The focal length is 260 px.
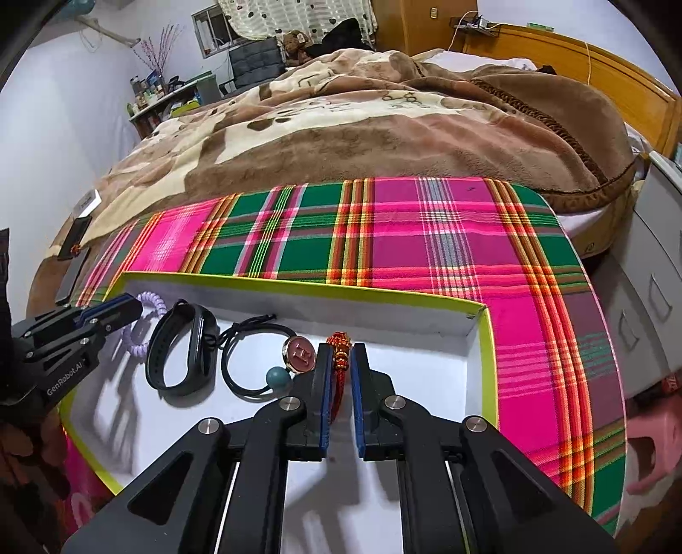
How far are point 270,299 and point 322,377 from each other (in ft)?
0.235

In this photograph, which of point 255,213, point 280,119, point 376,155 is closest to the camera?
point 255,213

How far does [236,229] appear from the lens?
0.228 m

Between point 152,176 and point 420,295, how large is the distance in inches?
28.71

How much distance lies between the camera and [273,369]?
130 millimetres

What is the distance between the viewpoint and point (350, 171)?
375 mm

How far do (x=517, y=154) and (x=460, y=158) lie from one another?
5.42 inches

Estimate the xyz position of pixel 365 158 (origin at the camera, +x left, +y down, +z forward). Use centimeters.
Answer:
(-4.4, -21.0, 39.6)

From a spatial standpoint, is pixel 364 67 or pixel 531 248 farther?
pixel 364 67

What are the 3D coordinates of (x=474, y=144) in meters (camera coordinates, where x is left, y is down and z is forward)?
(-0.238, -0.249, 0.369)

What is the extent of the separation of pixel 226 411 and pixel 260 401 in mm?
23

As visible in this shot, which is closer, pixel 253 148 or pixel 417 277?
pixel 417 277

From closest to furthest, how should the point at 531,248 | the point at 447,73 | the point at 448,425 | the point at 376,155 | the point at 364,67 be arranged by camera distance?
1. the point at 448,425
2. the point at 531,248
3. the point at 376,155
4. the point at 447,73
5. the point at 364,67

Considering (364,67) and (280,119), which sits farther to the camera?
(364,67)

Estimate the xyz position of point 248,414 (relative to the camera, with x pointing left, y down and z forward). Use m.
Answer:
(0.050, 0.071, 0.127)

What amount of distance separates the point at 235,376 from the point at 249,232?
0.131 metres

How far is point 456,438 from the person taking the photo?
0.202 feet

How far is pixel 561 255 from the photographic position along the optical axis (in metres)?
0.156

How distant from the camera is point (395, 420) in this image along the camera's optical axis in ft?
0.225

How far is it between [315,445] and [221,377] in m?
0.105

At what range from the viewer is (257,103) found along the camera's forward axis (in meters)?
0.761

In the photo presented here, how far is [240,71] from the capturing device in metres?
1.568

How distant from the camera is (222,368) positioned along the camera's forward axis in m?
0.143
